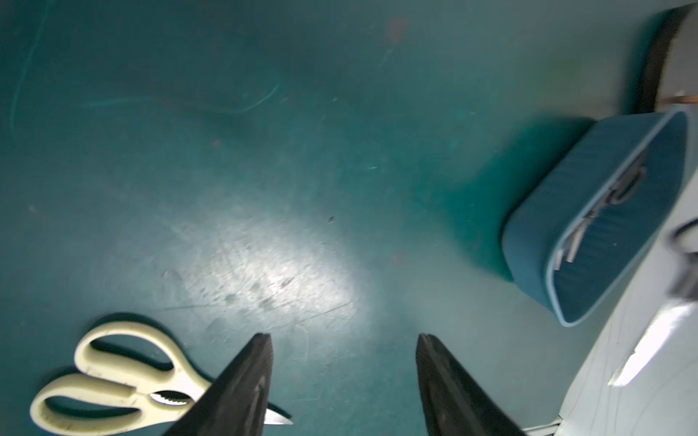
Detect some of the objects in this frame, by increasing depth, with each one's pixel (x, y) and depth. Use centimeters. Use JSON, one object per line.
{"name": "cream-handled scissors", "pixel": [106, 379], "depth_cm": 17.2}
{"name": "blue plastic container", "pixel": [532, 235], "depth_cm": 25.7}

